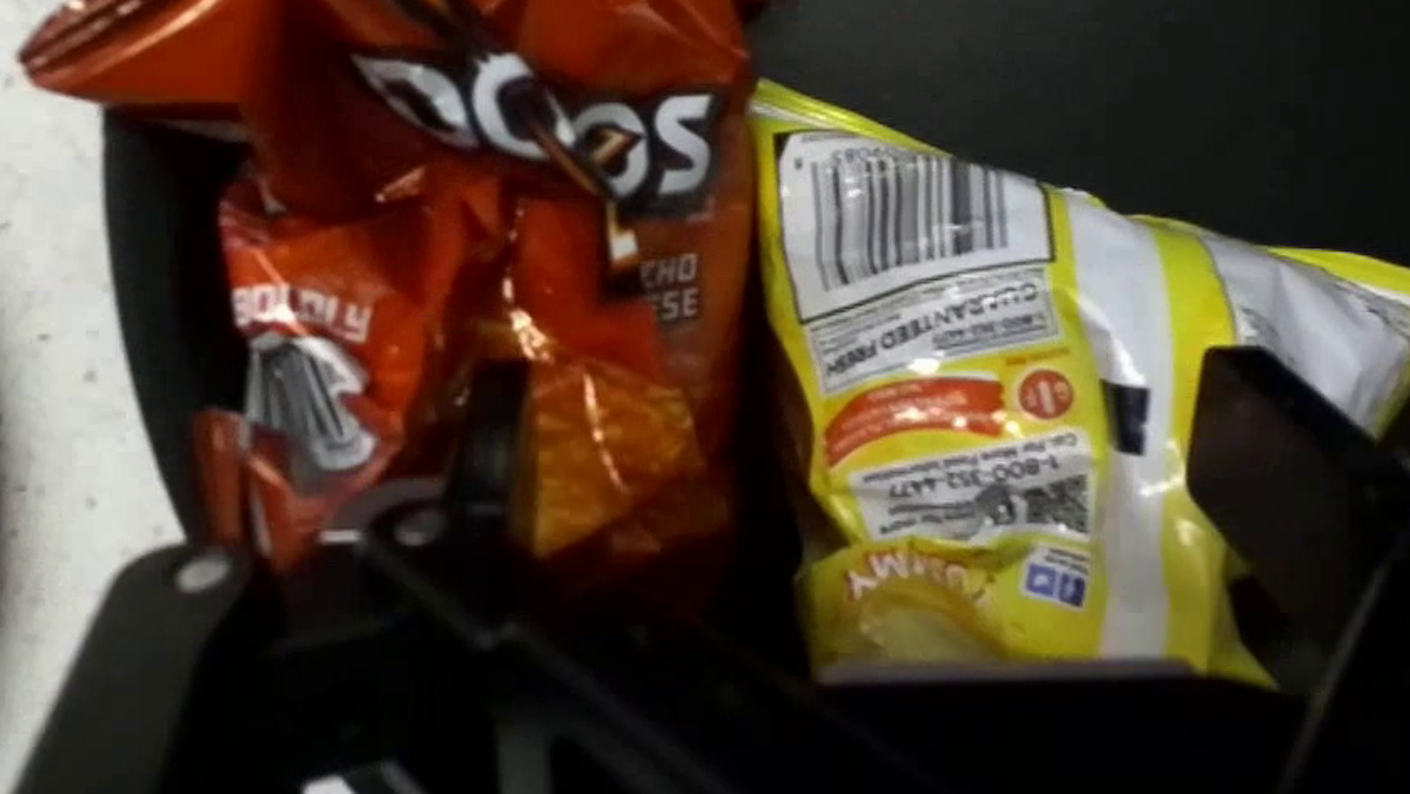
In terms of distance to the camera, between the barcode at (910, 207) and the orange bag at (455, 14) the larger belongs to the barcode.
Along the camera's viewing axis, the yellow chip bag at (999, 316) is 7.2 inches out.
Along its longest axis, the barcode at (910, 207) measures 1.2 inches.
